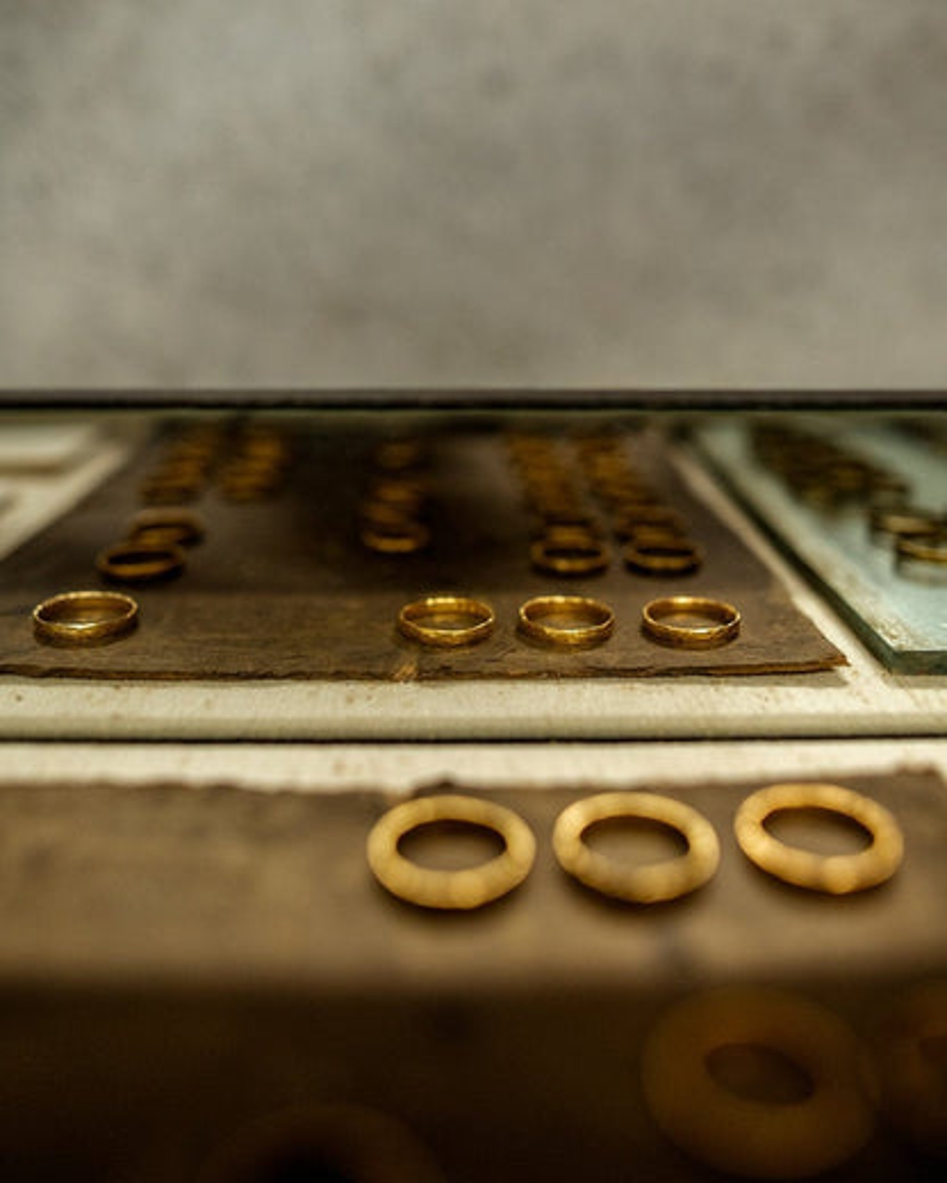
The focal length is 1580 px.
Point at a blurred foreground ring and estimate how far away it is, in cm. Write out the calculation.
Location: (451, 881)
Edge pixels: (367, 854), (533, 854)
Size in pixels = 533 - 367 = 166 px
Physical size ≈ 2.1 cm
Depth = focal length * physical size / size in pixels = 1580 * 2.1 / 166 = 20.0 cm
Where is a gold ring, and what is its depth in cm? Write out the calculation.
Location: (759, 1118)
Edge pixels: (643, 1049), (873, 1120)
Size in pixels = sqrt((873 - 643)^2 + (1120 - 1049)^2) = 241 px
Physical size ≈ 2.5 cm
Depth = focal length * physical size / size in pixels = 1580 * 2.5 / 241 = 16.4 cm
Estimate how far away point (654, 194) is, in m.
0.256
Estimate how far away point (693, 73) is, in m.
0.251
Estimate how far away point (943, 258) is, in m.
0.260
